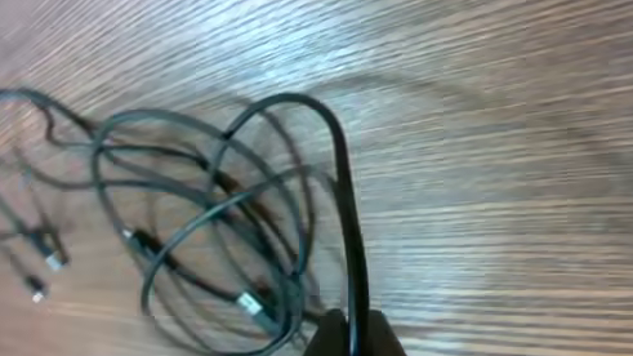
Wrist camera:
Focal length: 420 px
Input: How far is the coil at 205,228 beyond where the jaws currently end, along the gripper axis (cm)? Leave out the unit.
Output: 12.3
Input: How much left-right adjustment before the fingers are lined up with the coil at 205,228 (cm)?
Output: left 8.3
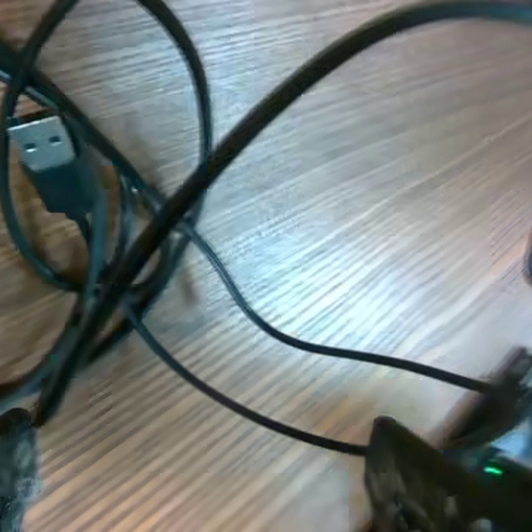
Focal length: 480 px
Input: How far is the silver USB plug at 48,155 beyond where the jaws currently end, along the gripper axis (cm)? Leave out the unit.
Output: 5.8
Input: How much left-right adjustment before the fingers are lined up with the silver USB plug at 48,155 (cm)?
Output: left 4.2
